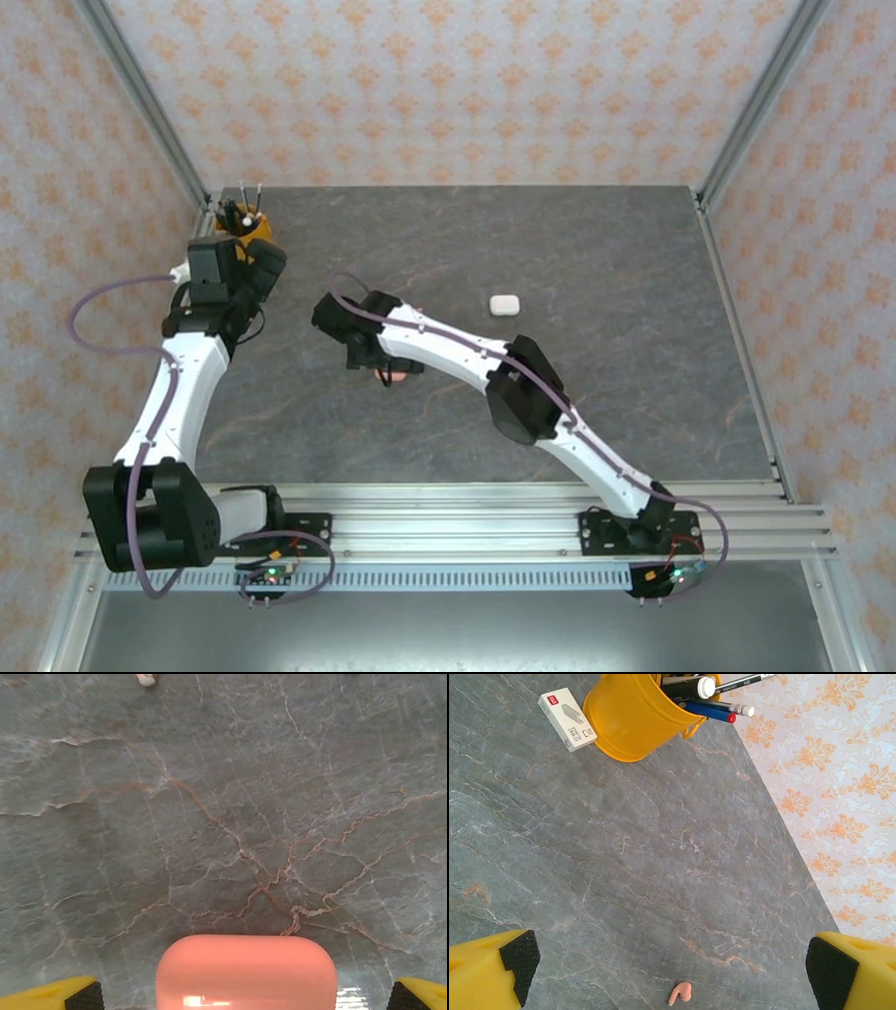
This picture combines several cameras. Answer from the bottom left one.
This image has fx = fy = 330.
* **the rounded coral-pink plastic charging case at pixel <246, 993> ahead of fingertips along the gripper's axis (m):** 0.006
